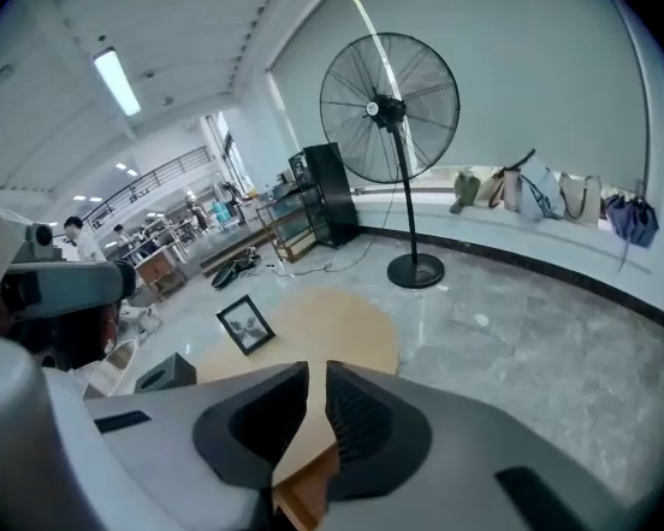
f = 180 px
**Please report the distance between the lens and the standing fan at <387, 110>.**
75.0 cm

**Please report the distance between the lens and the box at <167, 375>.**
34.5 cm

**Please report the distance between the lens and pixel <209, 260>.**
290.6 cm

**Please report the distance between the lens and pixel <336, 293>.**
62.9 cm

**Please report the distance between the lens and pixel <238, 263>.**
232.7 cm

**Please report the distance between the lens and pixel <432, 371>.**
69.8 cm

